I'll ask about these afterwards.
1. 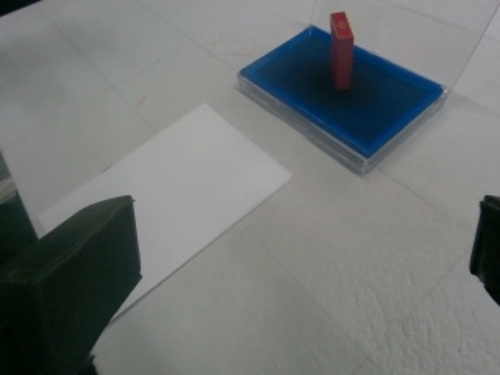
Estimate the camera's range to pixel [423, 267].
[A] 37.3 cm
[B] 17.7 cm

[B] 17.7 cm

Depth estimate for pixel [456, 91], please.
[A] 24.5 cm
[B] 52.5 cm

[A] 24.5 cm

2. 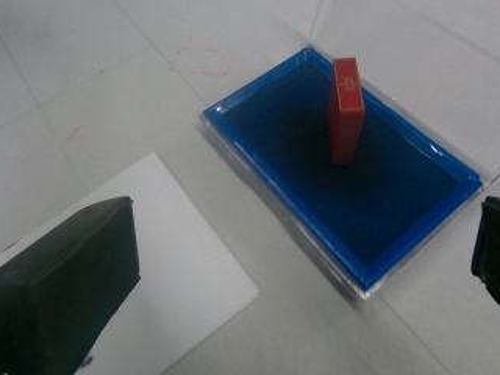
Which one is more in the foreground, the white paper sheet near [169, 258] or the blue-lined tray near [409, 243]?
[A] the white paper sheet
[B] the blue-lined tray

[B] the blue-lined tray

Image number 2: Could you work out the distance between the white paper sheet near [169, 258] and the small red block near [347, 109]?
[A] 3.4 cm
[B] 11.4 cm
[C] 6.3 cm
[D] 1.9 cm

[B] 11.4 cm

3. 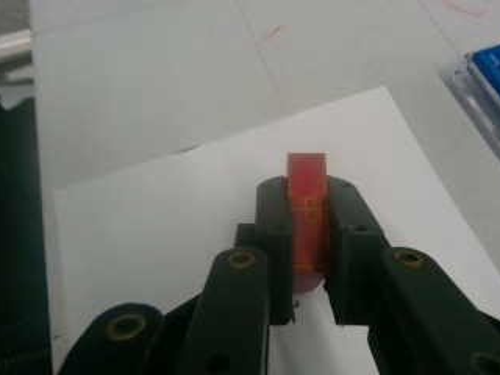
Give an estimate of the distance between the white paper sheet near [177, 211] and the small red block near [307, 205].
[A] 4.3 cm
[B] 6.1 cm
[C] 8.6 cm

[B] 6.1 cm

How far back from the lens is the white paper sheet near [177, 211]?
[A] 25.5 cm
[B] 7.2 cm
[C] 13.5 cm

[C] 13.5 cm

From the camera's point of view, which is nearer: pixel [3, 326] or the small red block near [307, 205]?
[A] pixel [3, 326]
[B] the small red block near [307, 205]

[B] the small red block near [307, 205]

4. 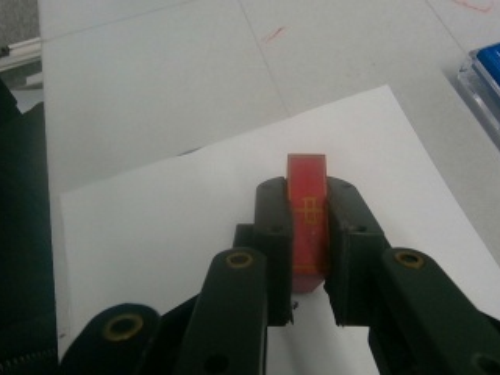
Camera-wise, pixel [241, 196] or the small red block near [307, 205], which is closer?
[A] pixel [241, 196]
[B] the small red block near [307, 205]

[B] the small red block near [307, 205]

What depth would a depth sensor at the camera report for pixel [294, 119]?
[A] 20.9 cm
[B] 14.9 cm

[B] 14.9 cm

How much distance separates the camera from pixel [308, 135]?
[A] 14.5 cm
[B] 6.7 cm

[A] 14.5 cm

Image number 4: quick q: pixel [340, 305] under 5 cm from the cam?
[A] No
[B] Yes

[A] No

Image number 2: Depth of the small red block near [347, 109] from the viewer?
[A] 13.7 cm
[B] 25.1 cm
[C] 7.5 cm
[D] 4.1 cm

[A] 13.7 cm

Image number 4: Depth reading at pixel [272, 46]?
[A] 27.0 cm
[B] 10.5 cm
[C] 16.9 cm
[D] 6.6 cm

[C] 16.9 cm

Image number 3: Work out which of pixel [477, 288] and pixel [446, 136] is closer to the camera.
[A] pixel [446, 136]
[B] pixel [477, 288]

[B] pixel [477, 288]

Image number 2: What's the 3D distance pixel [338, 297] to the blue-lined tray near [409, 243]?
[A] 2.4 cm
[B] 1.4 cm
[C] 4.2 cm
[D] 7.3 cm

[C] 4.2 cm

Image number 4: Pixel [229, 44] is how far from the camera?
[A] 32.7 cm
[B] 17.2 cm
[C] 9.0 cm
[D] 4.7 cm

[B] 17.2 cm

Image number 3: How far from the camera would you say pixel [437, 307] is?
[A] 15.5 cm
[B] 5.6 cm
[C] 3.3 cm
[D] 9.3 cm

[B] 5.6 cm

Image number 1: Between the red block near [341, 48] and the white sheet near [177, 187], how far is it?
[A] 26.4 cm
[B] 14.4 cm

[B] 14.4 cm

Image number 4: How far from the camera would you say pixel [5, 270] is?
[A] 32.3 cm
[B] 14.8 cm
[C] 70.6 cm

[B] 14.8 cm

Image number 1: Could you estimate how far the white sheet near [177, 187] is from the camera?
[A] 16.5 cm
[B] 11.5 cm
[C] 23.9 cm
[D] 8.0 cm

[C] 23.9 cm

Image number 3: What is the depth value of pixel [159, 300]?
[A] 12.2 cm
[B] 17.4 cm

[A] 12.2 cm

